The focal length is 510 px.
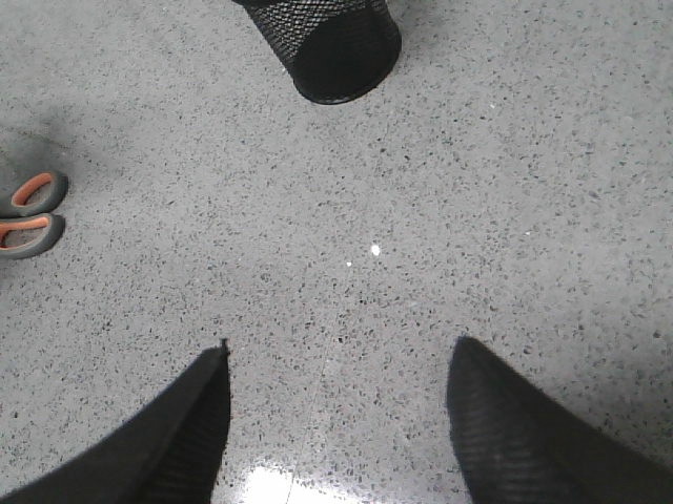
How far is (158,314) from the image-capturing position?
34.2 cm

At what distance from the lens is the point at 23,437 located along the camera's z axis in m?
0.34

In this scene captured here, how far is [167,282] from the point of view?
1.148 ft

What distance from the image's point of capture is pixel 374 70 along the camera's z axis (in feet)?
1.13

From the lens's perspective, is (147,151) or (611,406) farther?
(147,151)

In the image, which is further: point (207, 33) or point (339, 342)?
point (207, 33)

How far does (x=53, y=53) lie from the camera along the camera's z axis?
52.1 centimetres

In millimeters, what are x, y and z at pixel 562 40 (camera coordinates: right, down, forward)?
(132, -120, 310)

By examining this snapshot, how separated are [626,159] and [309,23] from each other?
0.19 m

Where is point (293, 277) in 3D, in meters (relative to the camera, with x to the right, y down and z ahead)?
(-0.028, 0.022, 0.314)

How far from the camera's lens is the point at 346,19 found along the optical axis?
12.18 inches

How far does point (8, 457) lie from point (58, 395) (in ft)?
0.17

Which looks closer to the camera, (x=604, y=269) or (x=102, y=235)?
(x=604, y=269)

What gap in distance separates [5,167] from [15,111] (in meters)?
0.07

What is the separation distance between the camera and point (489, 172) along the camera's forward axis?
0.29 metres

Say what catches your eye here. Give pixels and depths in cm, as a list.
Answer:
- bucket (331, 47): 32.2 cm

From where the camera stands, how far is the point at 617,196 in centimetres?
26.2

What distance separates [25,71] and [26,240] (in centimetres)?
21.2
